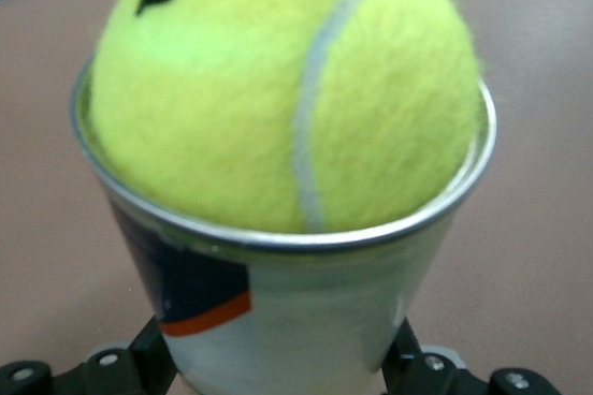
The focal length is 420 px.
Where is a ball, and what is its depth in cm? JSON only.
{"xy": [284, 74], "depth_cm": 5.9}
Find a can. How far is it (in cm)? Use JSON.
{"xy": [284, 344], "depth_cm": 8.3}
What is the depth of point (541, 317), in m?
0.277
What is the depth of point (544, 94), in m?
0.459
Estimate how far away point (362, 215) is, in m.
0.064
